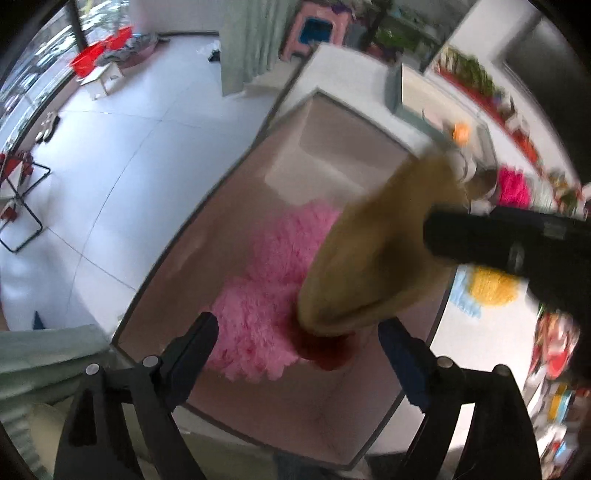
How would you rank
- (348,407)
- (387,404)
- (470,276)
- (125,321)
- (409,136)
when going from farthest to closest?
(409,136) → (470,276) → (348,407) → (387,404) → (125,321)

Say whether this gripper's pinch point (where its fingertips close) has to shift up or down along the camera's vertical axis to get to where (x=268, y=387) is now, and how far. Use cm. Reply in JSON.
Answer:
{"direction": "down", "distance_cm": 10.7}

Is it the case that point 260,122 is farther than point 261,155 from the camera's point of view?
Yes

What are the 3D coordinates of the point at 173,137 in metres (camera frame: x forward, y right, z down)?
(0.837, -0.569, -0.527)

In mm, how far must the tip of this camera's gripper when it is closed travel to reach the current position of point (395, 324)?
58

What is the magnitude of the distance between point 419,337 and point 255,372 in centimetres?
13.5

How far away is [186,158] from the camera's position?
827mm

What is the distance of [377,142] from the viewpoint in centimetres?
21.0

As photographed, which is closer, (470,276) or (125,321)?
(125,321)

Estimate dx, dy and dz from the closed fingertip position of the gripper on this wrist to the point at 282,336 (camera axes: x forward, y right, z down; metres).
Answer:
(0.013, -0.010, 0.021)

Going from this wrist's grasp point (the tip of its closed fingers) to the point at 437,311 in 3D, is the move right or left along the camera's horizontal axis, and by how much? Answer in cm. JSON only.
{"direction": "right", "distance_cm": 12.0}

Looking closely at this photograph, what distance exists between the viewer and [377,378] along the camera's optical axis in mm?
180

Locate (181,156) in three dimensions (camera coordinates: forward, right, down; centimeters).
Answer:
(82.4, -49.9, -40.8)

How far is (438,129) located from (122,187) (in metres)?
1.11

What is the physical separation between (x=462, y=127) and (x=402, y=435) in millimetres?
564

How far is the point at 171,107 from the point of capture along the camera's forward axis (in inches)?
34.32

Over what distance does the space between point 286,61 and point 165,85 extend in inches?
30.37

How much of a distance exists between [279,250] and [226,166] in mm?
820

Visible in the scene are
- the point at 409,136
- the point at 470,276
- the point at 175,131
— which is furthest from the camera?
the point at 175,131

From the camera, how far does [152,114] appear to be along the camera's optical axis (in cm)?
84.5

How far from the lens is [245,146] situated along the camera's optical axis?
887mm

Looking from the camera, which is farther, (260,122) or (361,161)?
(260,122)

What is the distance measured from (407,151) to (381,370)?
0.710 ft

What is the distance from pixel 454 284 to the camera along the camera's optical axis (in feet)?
0.92

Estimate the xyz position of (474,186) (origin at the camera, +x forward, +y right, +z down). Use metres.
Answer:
(0.329, 0.340, -0.126)

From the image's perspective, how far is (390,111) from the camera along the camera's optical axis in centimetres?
34.5

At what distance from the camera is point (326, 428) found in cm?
18.4
